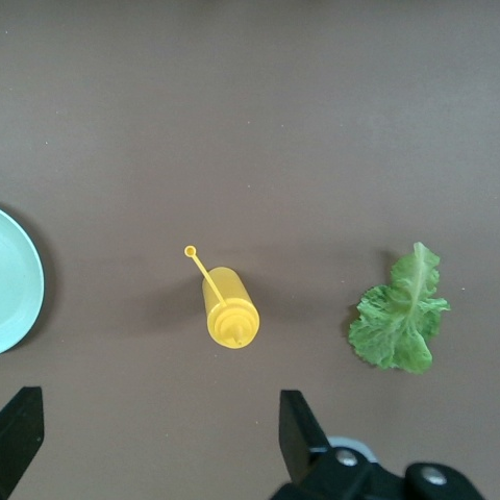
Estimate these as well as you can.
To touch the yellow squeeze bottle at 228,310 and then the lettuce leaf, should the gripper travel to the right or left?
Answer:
right
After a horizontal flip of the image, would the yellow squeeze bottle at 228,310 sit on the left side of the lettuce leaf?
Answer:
no
